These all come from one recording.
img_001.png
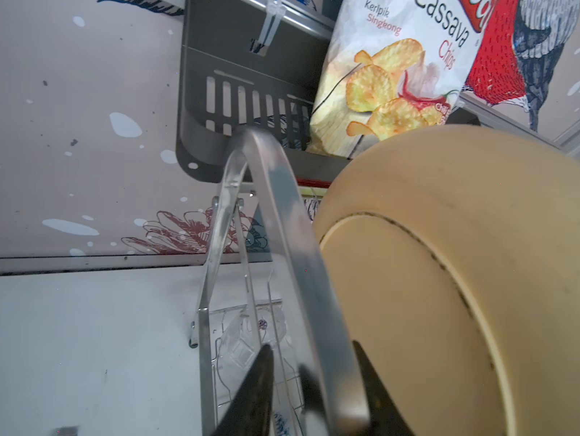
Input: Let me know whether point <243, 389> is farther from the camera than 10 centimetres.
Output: No
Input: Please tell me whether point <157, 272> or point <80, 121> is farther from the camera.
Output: Point <157, 272>
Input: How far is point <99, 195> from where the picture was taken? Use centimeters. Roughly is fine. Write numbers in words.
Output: Thirty-eight centimetres
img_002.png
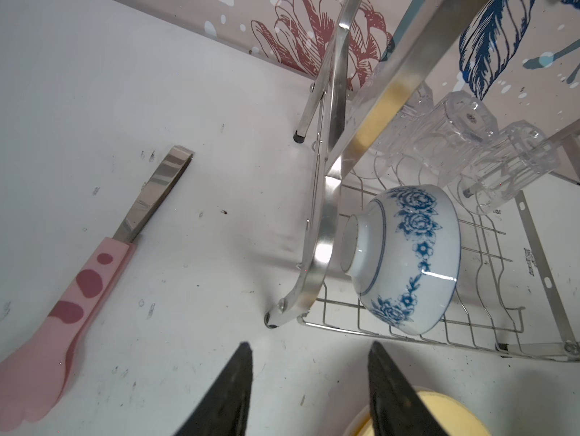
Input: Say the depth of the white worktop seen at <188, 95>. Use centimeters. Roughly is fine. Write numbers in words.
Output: Thirty-three centimetres
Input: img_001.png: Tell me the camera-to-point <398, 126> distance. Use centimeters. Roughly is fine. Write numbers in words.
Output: Twenty-two centimetres
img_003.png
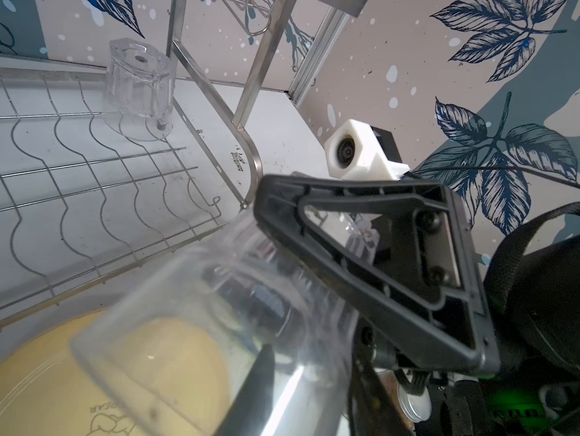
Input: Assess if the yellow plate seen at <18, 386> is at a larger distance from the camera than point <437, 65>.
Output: No
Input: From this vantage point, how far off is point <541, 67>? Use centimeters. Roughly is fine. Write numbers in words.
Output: Thirty-eight centimetres
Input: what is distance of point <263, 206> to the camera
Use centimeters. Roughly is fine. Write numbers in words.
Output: Seven centimetres
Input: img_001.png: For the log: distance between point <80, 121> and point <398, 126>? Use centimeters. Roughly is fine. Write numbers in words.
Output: Thirty-five centimetres
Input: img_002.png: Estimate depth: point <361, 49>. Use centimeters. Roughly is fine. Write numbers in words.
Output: Forty centimetres
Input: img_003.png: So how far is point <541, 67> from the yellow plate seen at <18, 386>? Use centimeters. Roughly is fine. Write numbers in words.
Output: Seventy-six centimetres
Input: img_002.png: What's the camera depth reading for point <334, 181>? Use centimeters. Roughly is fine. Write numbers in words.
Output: Fifteen centimetres
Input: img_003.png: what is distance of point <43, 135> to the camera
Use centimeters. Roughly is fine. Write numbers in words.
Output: Thirty-five centimetres
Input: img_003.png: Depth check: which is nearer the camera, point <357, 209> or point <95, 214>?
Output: Point <357, 209>
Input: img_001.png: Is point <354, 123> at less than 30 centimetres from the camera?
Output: Yes
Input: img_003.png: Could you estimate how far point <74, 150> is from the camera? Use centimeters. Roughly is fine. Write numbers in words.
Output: Thirty-six centimetres
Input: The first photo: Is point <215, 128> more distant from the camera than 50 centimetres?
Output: No
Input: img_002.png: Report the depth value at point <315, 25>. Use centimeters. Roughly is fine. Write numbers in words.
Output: Thirty-eight centimetres
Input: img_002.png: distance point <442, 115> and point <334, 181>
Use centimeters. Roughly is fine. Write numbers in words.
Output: Eighteen centimetres
